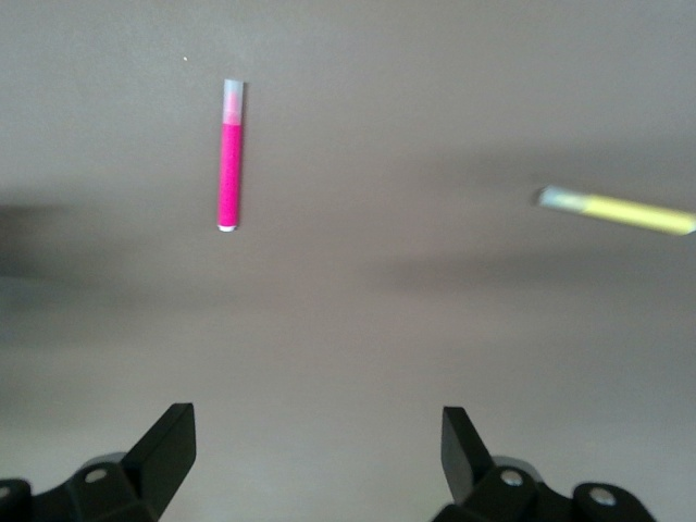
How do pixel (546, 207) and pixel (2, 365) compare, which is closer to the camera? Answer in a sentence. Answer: It looks like pixel (546, 207) is nearer.
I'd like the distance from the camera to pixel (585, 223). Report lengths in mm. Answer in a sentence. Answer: I'd say 376 mm.
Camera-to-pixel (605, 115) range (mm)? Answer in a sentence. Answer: The depth is 342 mm.
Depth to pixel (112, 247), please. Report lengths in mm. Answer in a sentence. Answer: Its depth is about 423 mm.
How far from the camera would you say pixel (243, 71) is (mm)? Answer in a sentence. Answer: The camera is 352 mm from pixel (243, 71).
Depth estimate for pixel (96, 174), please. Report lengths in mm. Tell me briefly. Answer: Close to 396 mm.
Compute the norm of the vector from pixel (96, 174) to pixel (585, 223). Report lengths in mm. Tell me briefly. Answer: Just about 456 mm.
